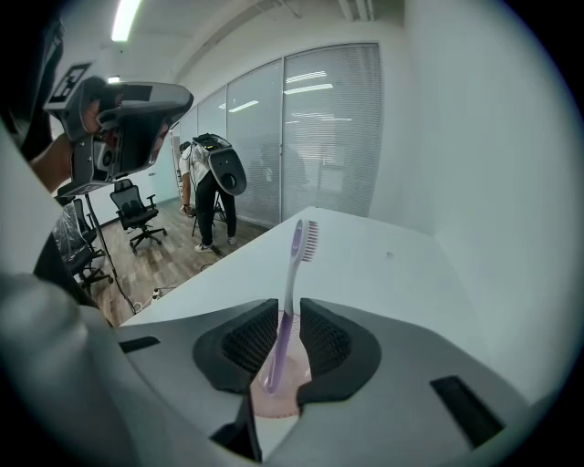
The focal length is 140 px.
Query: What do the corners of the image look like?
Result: Dark and vignetted
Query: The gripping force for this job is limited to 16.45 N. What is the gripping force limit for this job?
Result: 16.45 N
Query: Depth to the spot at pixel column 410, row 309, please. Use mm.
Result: 188 millimetres.
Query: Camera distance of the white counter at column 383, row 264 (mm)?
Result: 303 millimetres.
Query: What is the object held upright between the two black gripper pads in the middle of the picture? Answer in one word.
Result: Toothbrush
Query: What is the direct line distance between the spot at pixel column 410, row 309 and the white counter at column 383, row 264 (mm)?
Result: 132 millimetres.
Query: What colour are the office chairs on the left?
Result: The office chairs are black.
